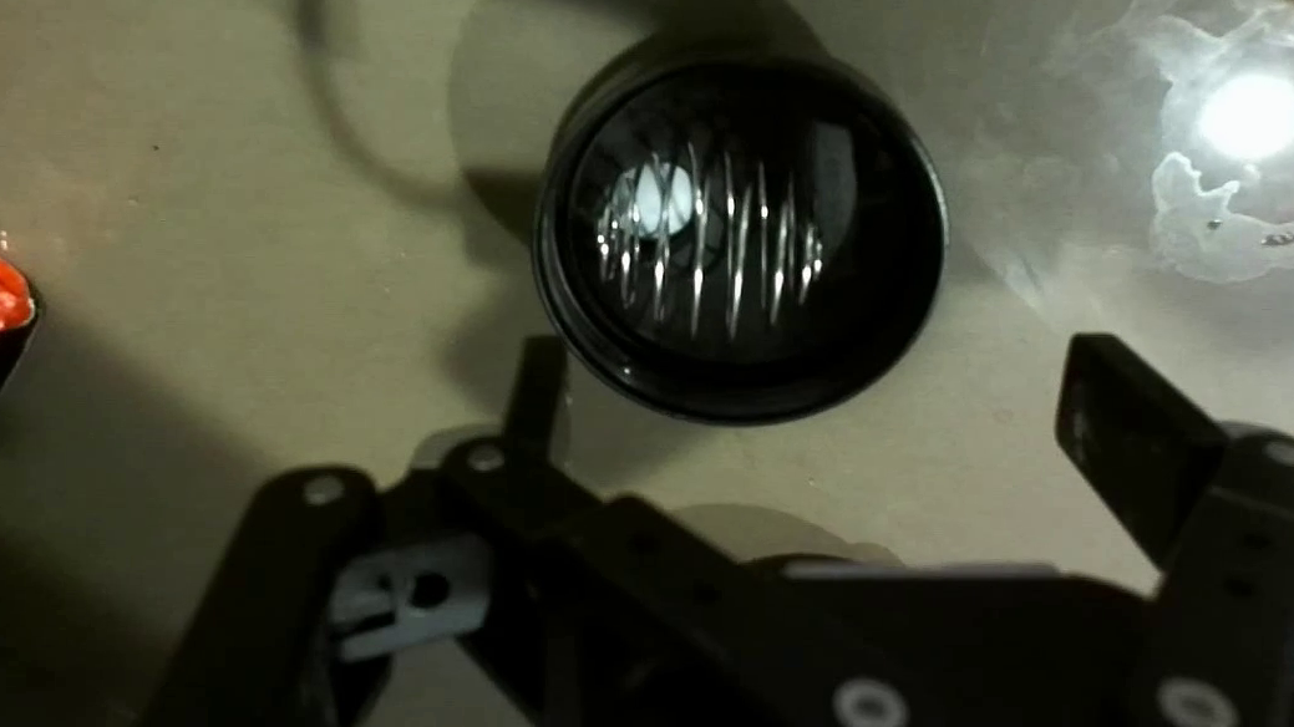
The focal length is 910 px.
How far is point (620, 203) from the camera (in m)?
0.228
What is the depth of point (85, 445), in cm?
32.8
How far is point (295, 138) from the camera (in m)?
0.261
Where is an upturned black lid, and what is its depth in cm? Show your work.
Location: (742, 397)
Edges: (593, 372), (875, 89)
Apparent size = √((875 - 593)² + (372 - 89)²) = 400 px
Real size ≈ 9.4 cm
Distance = focal length · real size / apparent size = 910 · 9.4 / 400 = 21.4 cm
